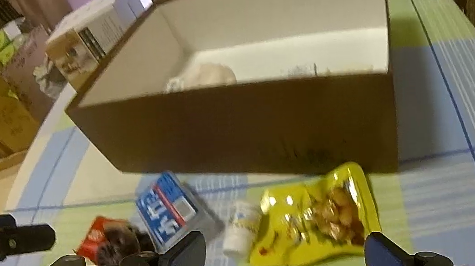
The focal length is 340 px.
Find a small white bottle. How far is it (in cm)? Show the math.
Location: (244, 226)
Edges: (232, 256), (251, 202)
Apparent span = √((251 − 232)² + (256 − 202)²) = 57 px
Actual span ≈ 4.9 cm
Depth = focal length × actual span / apparent span = 340 × 4.9 / 57 = 29.2 cm
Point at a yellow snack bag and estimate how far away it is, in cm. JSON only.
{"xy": [318, 218], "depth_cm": 27.5}
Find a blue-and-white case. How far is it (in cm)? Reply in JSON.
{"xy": [173, 211], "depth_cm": 30.3}
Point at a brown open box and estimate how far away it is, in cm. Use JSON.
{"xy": [240, 129], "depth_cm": 28.6}
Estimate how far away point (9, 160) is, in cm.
111.1
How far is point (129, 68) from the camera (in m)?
0.42
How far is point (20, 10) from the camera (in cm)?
137.3
